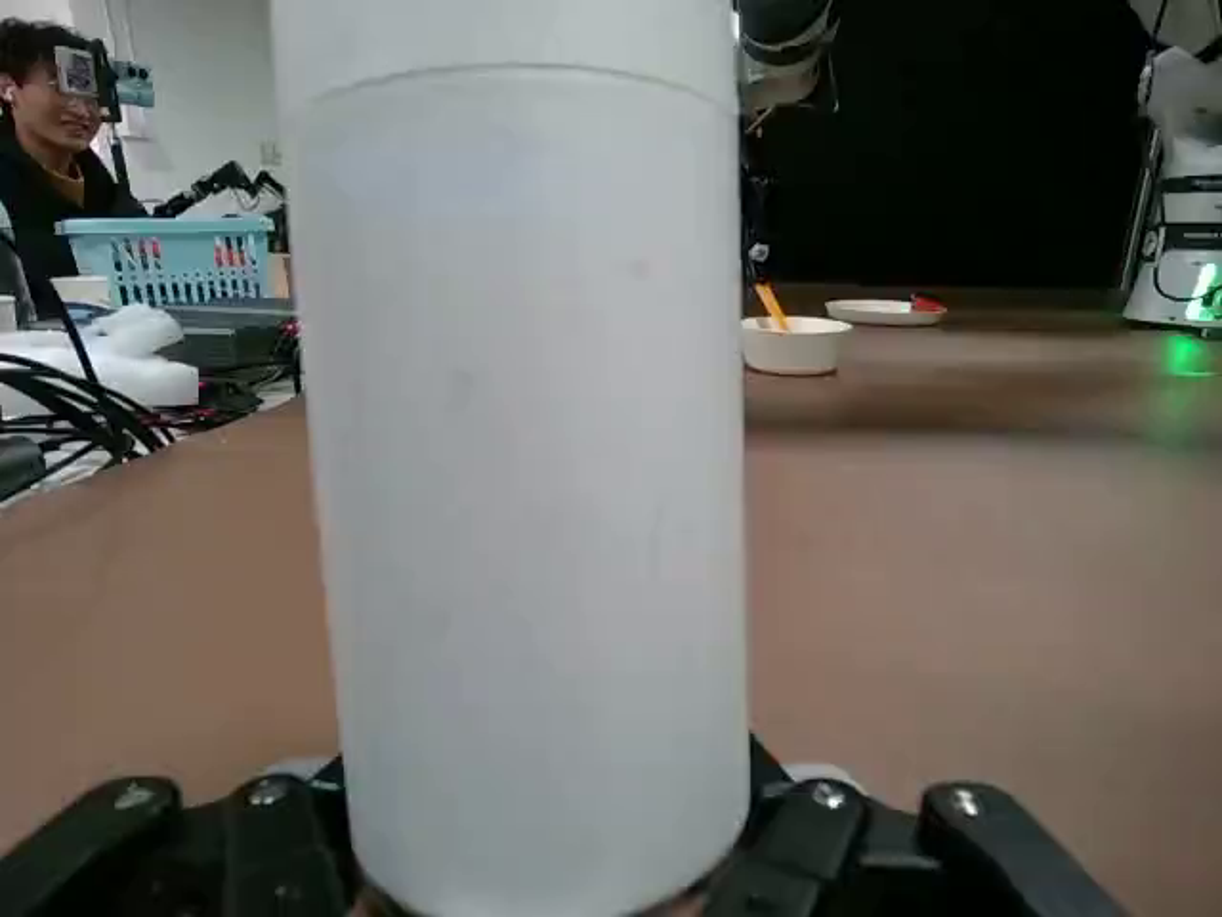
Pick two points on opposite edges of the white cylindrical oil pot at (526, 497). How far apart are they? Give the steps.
Physical size ≈ 5.3 cm
Edges: (314, 461), (741, 452)
Size in the image = √((741 - 314)² + (461 - 452)²) = 427 px
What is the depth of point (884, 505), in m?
0.422
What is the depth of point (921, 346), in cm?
92.9
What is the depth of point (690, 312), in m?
0.085
